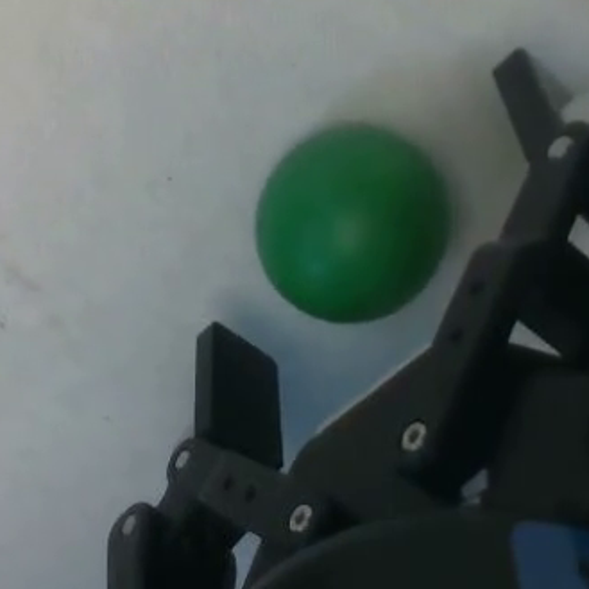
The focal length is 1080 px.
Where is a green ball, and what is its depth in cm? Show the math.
Position in the image: (351, 230)
Edges: (308, 312), (397, 134)
Apparent size = √((397 − 308)² + (312 − 134)²) = 199 px
Actual size ≈ 4.3 cm
Depth = focal length × actual size ÷ apparent size = 1080 × 4.3 ÷ 199 = 23.3 cm
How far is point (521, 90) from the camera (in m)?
0.232
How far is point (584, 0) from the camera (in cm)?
23.4
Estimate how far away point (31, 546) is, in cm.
36.2
